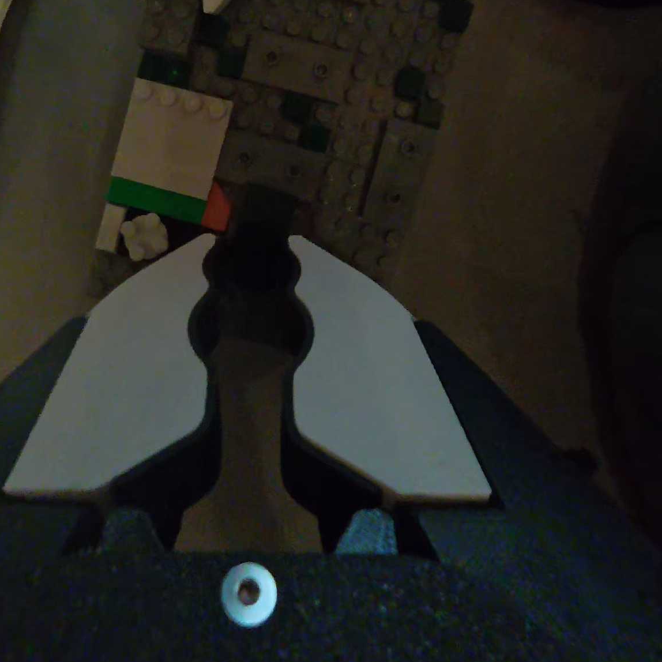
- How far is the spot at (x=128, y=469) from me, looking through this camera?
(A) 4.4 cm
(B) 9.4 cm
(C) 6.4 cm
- (C) 6.4 cm
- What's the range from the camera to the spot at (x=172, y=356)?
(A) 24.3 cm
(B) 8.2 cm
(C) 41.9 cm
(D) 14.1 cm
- (B) 8.2 cm
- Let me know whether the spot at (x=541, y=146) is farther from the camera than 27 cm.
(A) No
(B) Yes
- (A) No
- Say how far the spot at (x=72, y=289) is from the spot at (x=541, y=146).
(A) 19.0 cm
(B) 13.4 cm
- (A) 19.0 cm
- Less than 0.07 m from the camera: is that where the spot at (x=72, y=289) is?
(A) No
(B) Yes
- (A) No
